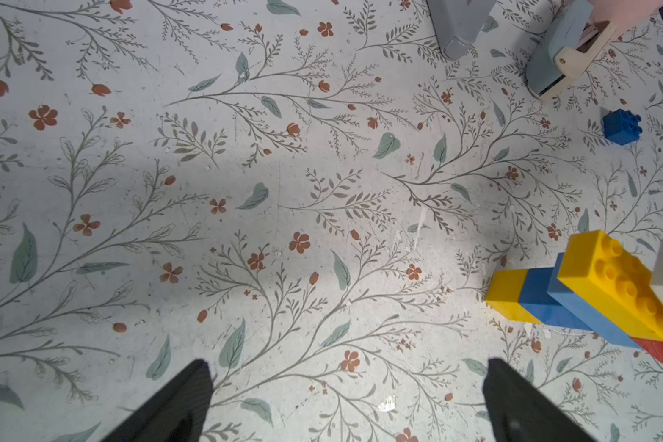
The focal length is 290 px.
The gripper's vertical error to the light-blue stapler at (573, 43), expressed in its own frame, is 10 cm up.
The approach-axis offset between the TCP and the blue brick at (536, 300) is 11 cm.
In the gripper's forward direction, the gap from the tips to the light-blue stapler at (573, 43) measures 32 cm.
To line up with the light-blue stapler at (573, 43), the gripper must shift right.
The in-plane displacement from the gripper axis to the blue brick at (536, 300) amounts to 15 cm to the right and 7 cm down.
